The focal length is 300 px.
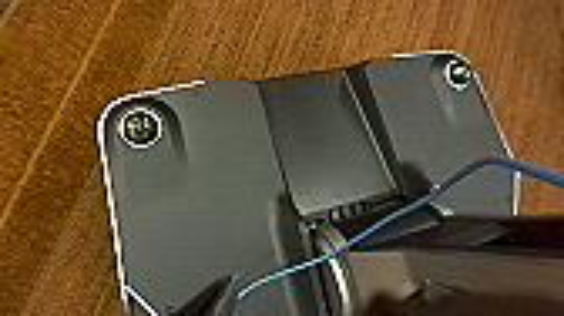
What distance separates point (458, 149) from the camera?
1.750 feet

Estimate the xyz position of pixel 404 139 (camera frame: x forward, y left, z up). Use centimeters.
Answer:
(50.9, -20.5, 3.1)

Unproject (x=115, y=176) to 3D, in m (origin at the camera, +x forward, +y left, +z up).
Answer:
(0.385, 0.210, -0.023)

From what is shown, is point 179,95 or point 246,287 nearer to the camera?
point 246,287

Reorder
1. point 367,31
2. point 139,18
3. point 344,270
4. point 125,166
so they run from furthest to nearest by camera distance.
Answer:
point 367,31
point 139,18
point 125,166
point 344,270

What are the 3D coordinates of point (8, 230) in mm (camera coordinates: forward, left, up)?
(591, 531, -140)

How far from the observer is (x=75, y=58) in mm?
661

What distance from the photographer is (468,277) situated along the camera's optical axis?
0.188 metres

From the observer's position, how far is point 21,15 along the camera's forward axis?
0.635m

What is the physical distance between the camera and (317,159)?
48.0cm

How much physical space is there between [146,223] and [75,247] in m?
0.354

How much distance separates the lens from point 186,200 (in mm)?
393

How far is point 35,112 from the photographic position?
24.69 inches

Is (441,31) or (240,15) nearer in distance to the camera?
(240,15)

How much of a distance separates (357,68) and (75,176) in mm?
600

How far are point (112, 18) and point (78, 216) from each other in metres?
0.438

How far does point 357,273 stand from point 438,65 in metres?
0.425

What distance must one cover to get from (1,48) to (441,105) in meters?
0.885

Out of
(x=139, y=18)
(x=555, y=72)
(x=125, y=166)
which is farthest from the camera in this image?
(x=555, y=72)

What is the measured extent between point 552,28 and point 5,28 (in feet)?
5.323

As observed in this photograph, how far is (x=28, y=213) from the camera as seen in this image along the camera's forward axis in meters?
0.601

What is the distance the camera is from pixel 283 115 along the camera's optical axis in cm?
49.3
